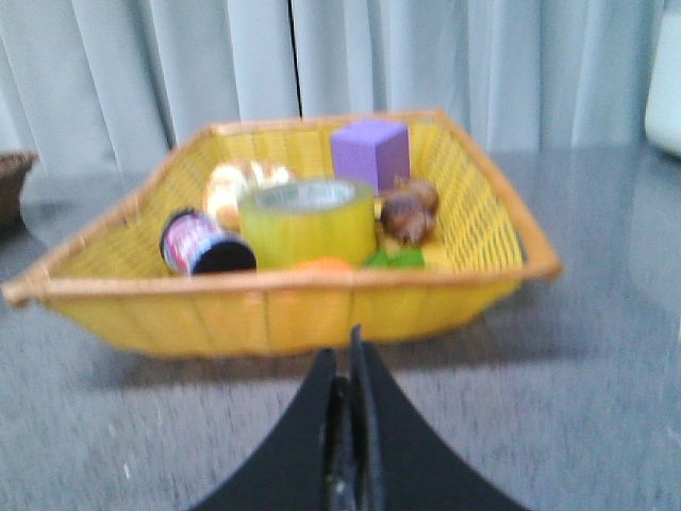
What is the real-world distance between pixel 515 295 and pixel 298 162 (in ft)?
1.083

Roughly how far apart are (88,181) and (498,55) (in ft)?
1.944

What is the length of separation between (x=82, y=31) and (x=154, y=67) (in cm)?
9.8

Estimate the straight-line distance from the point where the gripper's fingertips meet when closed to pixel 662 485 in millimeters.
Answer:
175

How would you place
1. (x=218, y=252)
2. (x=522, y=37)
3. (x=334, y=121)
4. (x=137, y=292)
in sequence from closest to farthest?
(x=137, y=292), (x=218, y=252), (x=334, y=121), (x=522, y=37)

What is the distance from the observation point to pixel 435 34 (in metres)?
0.696

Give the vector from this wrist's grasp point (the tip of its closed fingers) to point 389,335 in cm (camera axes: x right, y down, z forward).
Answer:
(2.8, 2.3, 19.2)

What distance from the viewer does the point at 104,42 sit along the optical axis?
0.713 meters

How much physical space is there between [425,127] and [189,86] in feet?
1.151

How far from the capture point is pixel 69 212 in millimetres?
629

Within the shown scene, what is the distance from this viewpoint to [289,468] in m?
0.070

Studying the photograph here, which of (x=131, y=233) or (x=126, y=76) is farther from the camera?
(x=126, y=76)

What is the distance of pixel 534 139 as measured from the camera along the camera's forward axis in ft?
2.404

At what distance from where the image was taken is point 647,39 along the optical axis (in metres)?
0.671

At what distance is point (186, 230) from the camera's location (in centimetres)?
38.0

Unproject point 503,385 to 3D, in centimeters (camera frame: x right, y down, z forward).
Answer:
(8.8, 7.5, 27.8)

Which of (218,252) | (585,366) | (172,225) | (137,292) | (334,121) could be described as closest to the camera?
(137,292)

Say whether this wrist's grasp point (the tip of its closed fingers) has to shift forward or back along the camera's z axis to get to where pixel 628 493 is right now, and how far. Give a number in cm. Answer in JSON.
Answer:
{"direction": "forward", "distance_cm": 9.6}

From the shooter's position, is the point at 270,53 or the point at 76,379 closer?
the point at 76,379

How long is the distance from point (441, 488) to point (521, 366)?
9.70 inches

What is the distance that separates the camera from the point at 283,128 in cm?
60.5

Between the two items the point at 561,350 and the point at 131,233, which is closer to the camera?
the point at 561,350

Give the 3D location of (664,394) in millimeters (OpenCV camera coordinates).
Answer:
(163, 75, 262)

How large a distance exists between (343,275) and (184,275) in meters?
0.148

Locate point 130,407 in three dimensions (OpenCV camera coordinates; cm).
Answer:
(-11.2, 8.9, 28.7)

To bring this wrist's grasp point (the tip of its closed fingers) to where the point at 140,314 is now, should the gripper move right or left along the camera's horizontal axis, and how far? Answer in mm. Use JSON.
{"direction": "left", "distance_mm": 107}

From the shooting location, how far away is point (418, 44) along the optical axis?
697 mm
